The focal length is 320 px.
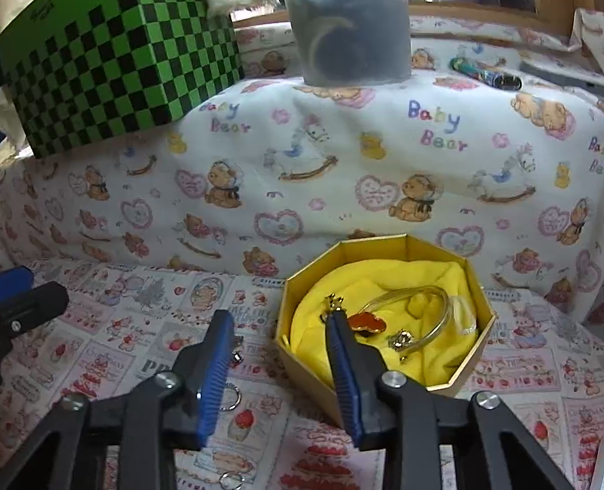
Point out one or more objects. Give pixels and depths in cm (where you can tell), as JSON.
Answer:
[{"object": "gold box", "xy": [466, 368], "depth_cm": 13.3}, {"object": "patterned desk", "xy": [545, 381]}, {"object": "bangle", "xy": [427, 302]}]

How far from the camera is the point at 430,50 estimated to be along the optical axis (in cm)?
21.6

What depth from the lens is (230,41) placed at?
0.767 feet

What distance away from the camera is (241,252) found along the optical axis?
0.254 metres

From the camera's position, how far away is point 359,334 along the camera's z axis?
189 mm

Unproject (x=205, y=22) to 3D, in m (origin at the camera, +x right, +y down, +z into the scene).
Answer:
(-0.069, -0.167, 0.191)

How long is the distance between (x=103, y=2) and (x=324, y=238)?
21.9cm

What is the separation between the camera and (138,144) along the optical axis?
0.686ft

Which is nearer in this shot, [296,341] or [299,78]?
[296,341]

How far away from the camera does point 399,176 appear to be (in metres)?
0.188

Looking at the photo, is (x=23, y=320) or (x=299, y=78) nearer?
(x=23, y=320)

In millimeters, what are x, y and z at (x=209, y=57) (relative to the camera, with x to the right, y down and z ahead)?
(-67, -141, 204)

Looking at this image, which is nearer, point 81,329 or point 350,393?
point 350,393

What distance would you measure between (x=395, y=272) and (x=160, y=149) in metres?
0.185

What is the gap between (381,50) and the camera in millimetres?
162

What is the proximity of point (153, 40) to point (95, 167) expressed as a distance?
13.9 cm

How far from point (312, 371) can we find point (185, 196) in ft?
0.529

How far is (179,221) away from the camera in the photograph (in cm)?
25.0
